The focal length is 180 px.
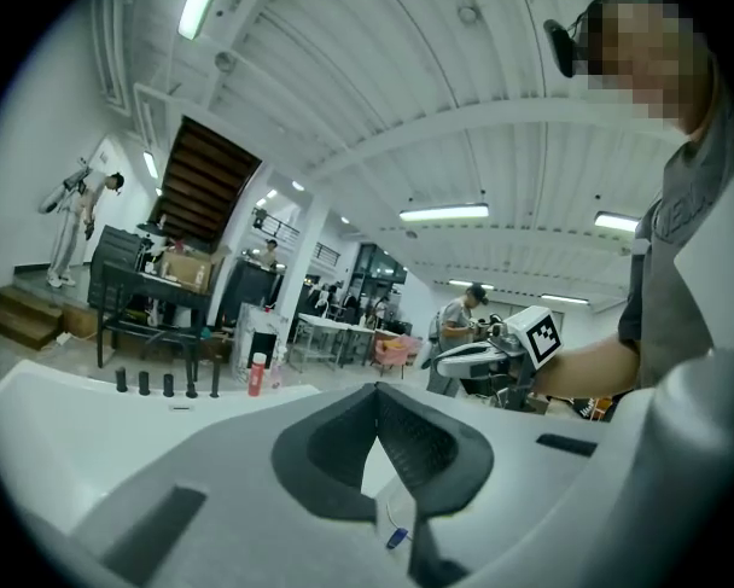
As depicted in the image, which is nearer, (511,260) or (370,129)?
(370,129)

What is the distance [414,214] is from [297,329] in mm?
2473

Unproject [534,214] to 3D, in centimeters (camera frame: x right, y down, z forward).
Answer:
(224.3, -108.0, 181.6)

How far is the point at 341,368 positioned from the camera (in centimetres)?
315.8

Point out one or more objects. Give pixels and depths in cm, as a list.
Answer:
- bottle (257, 376): 74.4 cm

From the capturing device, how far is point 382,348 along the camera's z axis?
143.53 inches

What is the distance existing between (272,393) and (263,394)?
4.5 centimetres

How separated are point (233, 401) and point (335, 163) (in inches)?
99.71

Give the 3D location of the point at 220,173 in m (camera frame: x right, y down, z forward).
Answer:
(-2.207, -1.809, 2.023)

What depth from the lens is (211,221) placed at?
107.01 inches

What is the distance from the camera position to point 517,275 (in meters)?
3.734

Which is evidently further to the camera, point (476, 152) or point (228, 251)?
point (228, 251)

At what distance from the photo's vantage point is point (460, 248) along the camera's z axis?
3.593 meters

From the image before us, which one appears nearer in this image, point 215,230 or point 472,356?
point 472,356

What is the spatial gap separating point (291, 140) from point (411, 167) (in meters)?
1.576

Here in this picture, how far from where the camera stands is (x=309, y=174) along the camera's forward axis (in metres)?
2.317

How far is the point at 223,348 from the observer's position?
1854 millimetres

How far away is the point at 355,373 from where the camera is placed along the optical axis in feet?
10.316
